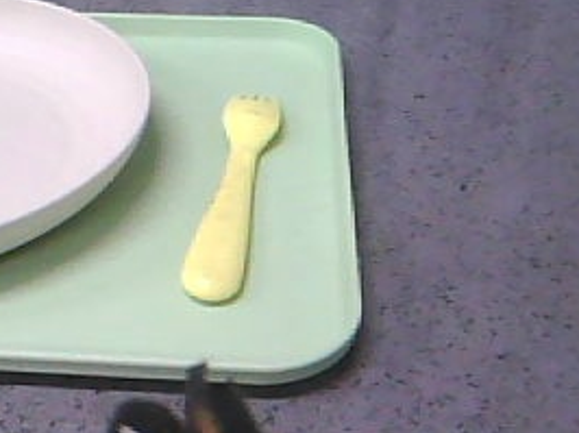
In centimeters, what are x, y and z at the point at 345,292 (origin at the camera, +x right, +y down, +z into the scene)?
(1.9, 2.7, 38.4)

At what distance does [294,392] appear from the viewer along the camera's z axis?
353mm

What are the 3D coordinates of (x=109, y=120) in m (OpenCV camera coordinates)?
(-0.078, -0.042, 0.463)

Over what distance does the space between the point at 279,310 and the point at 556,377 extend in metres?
0.09

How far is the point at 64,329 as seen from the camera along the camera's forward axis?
0.37 meters

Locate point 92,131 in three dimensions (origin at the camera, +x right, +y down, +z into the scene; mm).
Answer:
(-87, -37, 466)

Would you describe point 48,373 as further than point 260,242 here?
No

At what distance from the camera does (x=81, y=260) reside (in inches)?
15.83

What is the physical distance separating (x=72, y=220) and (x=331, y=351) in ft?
0.43

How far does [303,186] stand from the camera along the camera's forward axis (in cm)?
44.9

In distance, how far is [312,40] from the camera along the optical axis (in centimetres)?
55.0

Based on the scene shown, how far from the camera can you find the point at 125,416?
106 mm

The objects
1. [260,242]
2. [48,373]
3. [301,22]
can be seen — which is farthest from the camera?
[301,22]

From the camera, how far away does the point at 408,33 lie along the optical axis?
58.3cm

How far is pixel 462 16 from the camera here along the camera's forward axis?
603mm

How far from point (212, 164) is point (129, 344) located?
0.393 ft

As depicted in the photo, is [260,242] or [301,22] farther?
[301,22]

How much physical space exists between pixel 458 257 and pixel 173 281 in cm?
10.9

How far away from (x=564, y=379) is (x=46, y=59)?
28.1 centimetres

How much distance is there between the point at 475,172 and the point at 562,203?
38mm

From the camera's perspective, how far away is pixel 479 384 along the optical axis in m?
0.36

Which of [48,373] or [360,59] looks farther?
[360,59]

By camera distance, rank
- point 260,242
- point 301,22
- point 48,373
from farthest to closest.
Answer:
1. point 301,22
2. point 260,242
3. point 48,373
